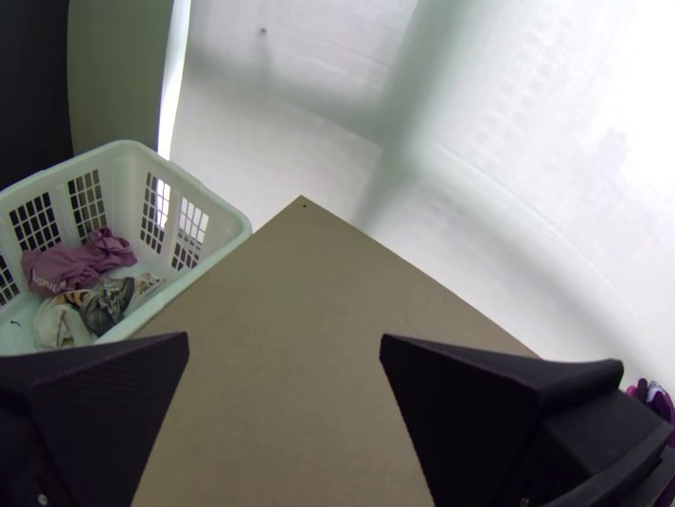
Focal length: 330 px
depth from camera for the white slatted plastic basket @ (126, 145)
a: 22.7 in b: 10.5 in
a

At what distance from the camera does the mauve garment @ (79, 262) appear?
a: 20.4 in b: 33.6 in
a

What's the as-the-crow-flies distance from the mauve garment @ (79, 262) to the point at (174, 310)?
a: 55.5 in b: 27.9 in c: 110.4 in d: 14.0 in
d

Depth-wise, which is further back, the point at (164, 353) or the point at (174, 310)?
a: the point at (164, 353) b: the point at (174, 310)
b

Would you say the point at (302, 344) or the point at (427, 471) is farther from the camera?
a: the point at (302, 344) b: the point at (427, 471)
a

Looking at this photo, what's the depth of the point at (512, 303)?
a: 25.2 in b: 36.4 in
a

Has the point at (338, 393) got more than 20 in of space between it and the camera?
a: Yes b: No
b

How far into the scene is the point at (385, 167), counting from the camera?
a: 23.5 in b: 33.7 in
a

